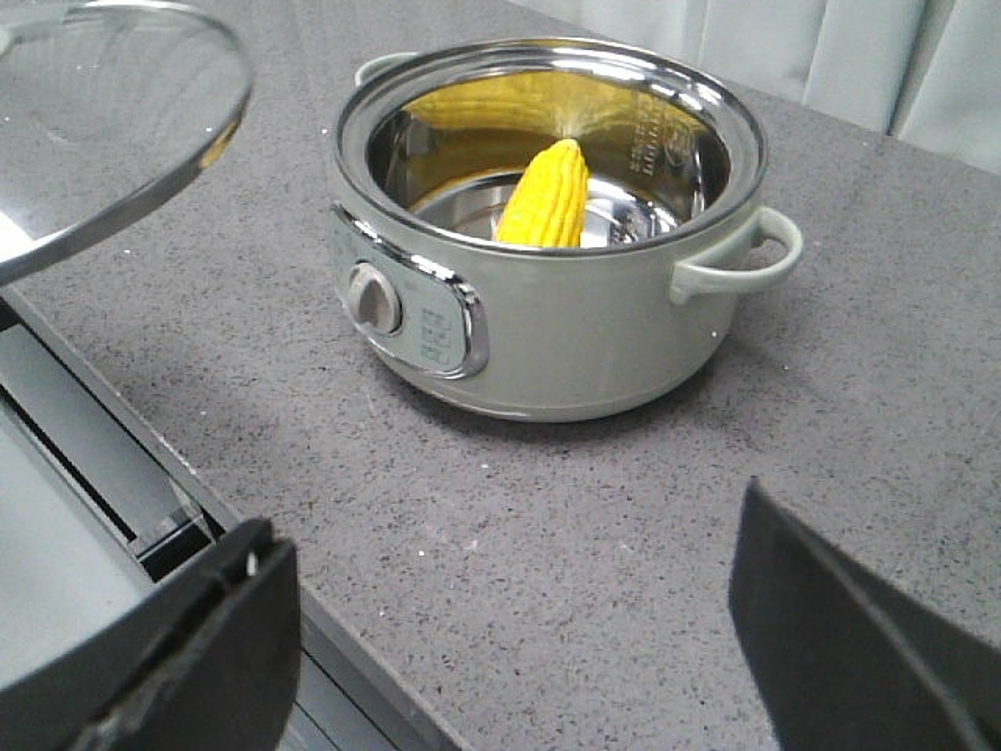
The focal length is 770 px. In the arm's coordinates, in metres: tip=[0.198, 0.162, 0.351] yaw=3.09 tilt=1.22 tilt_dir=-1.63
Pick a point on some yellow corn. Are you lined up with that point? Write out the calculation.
Yellow corn: at (543, 212)
Where the gripper would land if lowered straight down: below the image
Error right in the image ~ 0.024 m
Error up in the image ~ 0.326 m
Image right, in the arm's axes = (cos(yaw), sin(yaw)) = (cos(3.09), sin(3.09)) = (-0.999, 0.052)
Image up, in the arm's axes = (-sin(yaw), cos(yaw)) = (-0.052, -0.999)
Move = error right * image right + error up * image up = 0.024 * (-0.999, 0.052) + 0.326 * (-0.052, -0.999) = (-0.041, -0.324) m
New position = tip + move = (0.198, 0.162) + (-0.041, -0.324) = (0.157, -0.162) m
Distance to move = sqrt((-0.041)**2 + (-0.324)**2) = 0.327 m
Lined up (within 0.02 m)? 0.327 >= 0.02, so no
